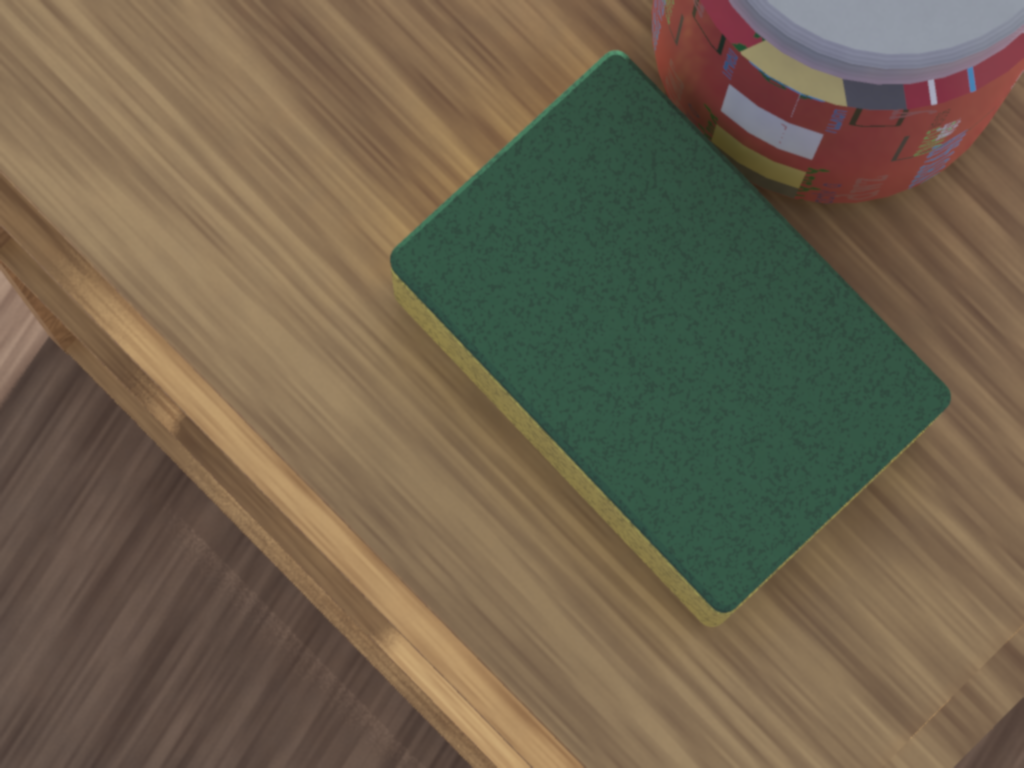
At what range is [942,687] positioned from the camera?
26.13 inches

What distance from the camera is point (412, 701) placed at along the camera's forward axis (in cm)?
121.0

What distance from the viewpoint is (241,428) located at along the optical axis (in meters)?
0.854

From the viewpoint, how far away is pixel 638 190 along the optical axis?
638mm

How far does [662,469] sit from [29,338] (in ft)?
2.095

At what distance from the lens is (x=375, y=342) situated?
0.672 meters

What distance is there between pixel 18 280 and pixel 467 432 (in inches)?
17.74

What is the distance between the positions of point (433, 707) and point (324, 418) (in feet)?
1.805

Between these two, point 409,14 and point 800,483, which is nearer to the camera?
point 800,483

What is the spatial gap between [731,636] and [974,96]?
0.404 feet

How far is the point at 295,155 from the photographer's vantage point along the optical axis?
67.7 centimetres

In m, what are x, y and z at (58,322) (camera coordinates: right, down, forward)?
(-0.153, -0.021, 1.184)

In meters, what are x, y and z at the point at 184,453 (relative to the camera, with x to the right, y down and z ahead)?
(-0.114, 0.024, 1.222)

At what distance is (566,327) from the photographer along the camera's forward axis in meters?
0.634

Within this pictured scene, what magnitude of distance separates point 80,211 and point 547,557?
11.2cm

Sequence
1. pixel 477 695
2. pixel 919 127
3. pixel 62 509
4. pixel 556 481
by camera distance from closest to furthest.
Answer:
pixel 919 127, pixel 556 481, pixel 477 695, pixel 62 509

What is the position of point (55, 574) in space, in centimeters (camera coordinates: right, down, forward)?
(-16.0, 6.7, 122.5)

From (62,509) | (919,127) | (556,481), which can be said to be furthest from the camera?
(62,509)

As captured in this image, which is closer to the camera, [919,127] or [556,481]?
[919,127]

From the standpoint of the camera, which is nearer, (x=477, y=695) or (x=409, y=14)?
(x=409, y=14)

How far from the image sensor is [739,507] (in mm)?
630

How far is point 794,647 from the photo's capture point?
0.665 meters

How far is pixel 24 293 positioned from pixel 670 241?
512mm
